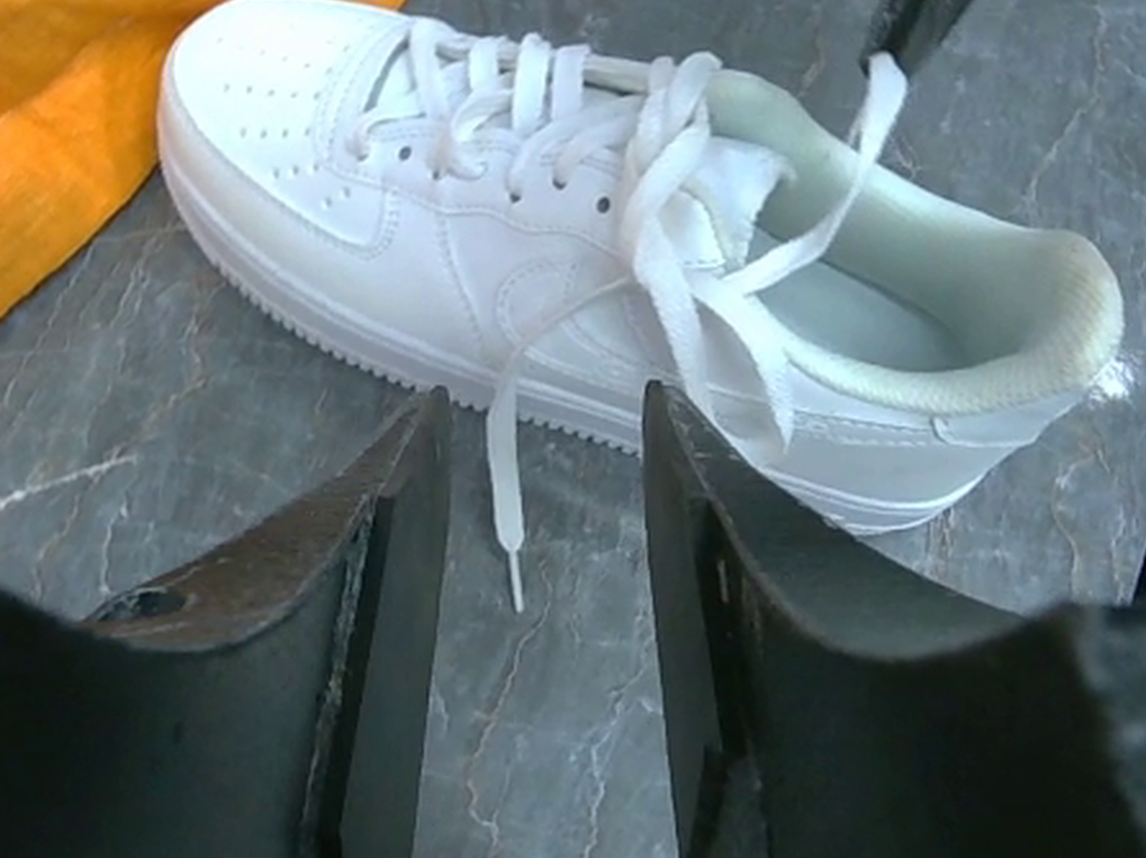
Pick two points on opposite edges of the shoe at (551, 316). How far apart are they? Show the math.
Actual size ≈ 24.3 cm
Edges: (235, 283), (1102, 374)
Size in the image = sqrt((1102 - 235)^2 + (374 - 283)^2) = 872 px
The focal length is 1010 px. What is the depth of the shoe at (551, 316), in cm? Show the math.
Distance = focal length * actual size / size in the image = 1010 * 24.3 / 872 = 28.1 cm
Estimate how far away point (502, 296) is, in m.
0.27
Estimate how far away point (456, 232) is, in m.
0.27
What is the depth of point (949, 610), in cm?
7.5
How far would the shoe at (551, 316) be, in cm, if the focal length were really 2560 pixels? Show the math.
Distance = focal length * actual size / size in the image = 2560 * 24.3 / 872 = 71.3 cm
